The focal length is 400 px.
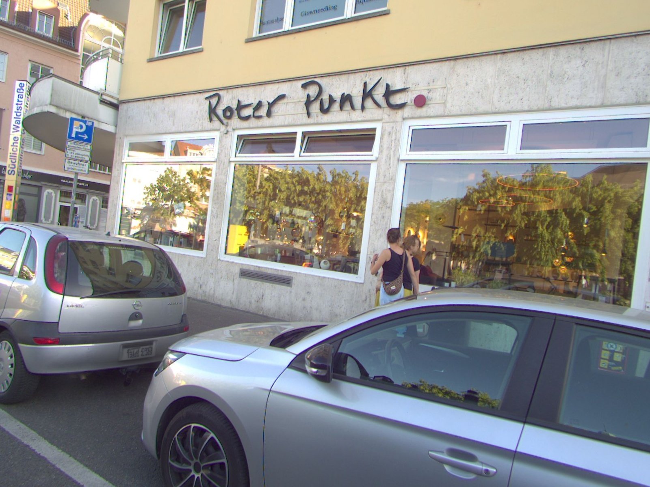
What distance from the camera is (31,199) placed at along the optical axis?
23389 mm

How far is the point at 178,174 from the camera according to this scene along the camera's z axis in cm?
1151

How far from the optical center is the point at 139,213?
10553 millimetres

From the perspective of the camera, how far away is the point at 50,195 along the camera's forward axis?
23.6 meters

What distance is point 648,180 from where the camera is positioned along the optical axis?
19.9 ft

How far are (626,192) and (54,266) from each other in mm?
9241

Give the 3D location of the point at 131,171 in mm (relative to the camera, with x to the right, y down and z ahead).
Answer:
(-4959, -1767, 10184)

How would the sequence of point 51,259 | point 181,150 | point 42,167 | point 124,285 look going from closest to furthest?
point 51,259, point 124,285, point 181,150, point 42,167

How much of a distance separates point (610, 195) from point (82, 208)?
26814 mm

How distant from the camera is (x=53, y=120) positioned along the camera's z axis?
959 cm

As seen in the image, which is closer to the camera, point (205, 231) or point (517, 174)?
point (517, 174)

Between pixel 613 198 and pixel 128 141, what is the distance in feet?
38.2

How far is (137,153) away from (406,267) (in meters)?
8.23

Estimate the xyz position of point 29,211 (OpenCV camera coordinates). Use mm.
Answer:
(-17506, -1829, 23318)

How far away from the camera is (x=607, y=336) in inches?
60.1

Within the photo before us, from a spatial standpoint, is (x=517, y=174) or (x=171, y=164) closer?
(x=517, y=174)

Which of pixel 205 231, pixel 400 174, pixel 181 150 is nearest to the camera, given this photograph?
pixel 400 174

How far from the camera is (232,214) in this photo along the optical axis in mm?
8280

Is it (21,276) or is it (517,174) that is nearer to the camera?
(21,276)

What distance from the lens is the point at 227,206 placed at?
8.22 metres

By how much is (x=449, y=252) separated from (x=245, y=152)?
6225 millimetres

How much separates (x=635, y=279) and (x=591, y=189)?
761cm

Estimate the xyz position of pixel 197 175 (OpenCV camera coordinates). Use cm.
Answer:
(-494, -252, 1544)
